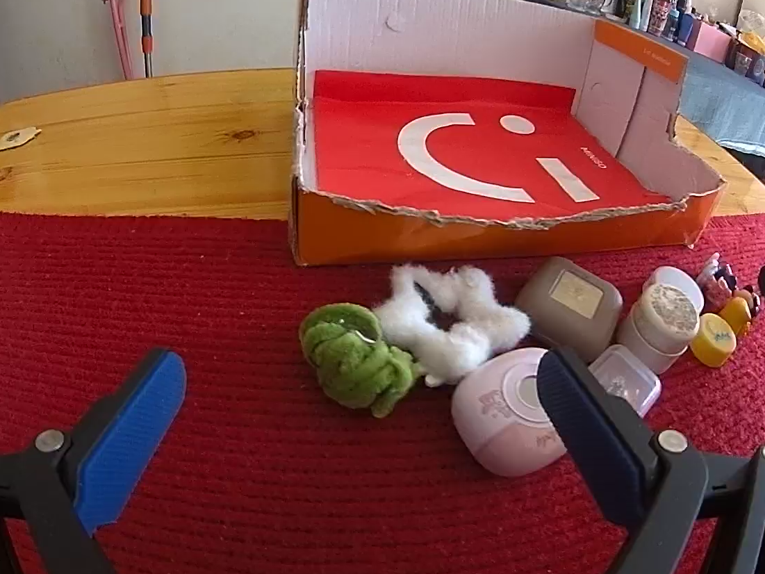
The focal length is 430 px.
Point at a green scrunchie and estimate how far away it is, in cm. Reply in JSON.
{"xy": [355, 362], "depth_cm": 13.7}
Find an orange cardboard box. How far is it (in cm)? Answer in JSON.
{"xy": [485, 233], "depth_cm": 18.0}
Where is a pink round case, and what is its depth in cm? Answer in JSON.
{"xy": [505, 413], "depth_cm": 12.5}
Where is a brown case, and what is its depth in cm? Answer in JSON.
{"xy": [567, 306], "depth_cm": 16.9}
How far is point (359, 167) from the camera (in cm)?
27.3
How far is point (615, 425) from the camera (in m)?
0.066
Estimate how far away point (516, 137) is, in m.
0.334
